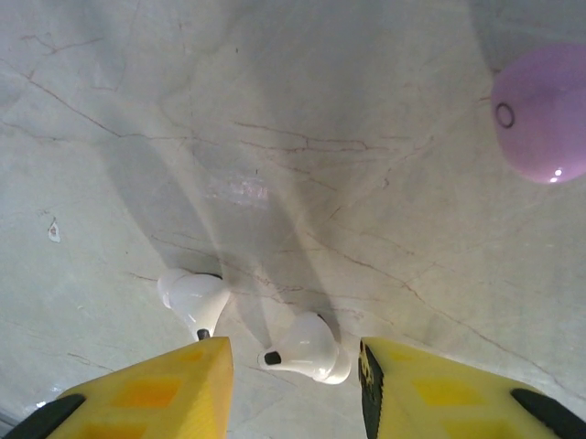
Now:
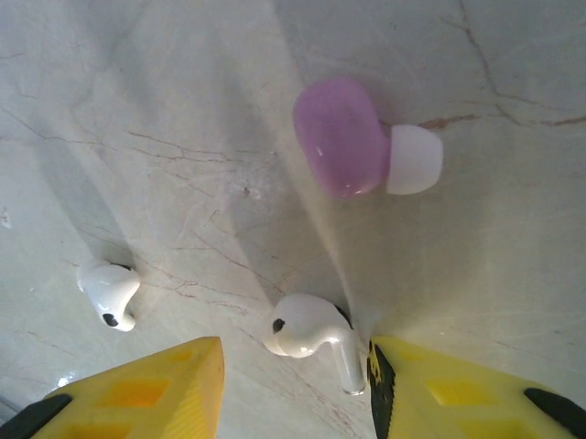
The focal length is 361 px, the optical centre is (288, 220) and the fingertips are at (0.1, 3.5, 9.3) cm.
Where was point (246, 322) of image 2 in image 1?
[359, 326]
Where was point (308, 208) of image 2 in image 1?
[462, 197]
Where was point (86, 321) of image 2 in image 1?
[147, 338]
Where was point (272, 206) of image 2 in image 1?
[417, 197]
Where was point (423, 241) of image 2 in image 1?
out of view
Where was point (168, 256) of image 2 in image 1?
[268, 260]
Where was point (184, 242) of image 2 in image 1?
[292, 244]
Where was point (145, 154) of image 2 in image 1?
[255, 146]
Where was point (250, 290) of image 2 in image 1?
[370, 291]
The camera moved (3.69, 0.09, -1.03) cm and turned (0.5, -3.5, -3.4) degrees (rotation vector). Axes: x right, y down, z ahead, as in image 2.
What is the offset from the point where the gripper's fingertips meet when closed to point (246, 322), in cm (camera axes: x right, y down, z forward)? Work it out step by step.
Match in image 1: (359, 326)
Lens distortion: small
Corrected for the turn = (359, 326) rotated by (-0.5, 3.5, 3.4) degrees = (376, 336)
Disparity in x = 376 - 246 = 130 px
Pixels from centre = 376 - 288 = 88 px
Depth = (focal length * move right - pixels from centre * move ahead) / disparity = (361 * 3.69 - 88 * (-1.03)) / 130 = (1332.09 - (-90.64)) / 130 = 1422.73 / 130 = 10.9 cm
Right of the camera = (x - centre x) * depth / focal length = (246 - 288) * 10.9 / 361 = -1.3 cm
Down from the camera = (y - centre y) * depth / focal length = (322 - 220) * 10.9 / 361 = 3.1 cm
From the fingertips = (right, down, depth) - fingertips = (-1.3, 3.1, 10.9) - (0.1, 3.5, 9.3) = (-1.4, -0.4, 1.6) cm
Is that point where the fingertips would close? no
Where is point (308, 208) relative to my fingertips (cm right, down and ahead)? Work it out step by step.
Match in image 1: (462, 197)
Lens distortion: small
Corrected for the turn = (462, 197) rotated by (-0.5, 3.5, 3.4) degrees = (491, 211)
Disparity in x = 491 - 308 = 183 px
Pixels from centre = 491 - 288 = 203 px
Depth = (focal length * move right - pixels from centre * move ahead) / disparity = (361 * 3.69 - 203 * (-1.03)) / 183 = (1332.09 - (-209.09)) / 183 = 1541.18 / 183 = 8.4 cm
Right of the camera = (x - centre x) * depth / focal length = (308 - 288) * 8.4 / 361 = 0.5 cm
Down from the camera = (y - centre y) * depth / focal length = (208 - 220) * 8.4 / 361 = -0.3 cm
From the fingertips = (right, down, depth) - fingertips = (0.5, -0.3, 8.4) - (0.1, 3.5, 9.3) = (0.4, -3.8, -0.9) cm
Is that point where the fingertips would close? no
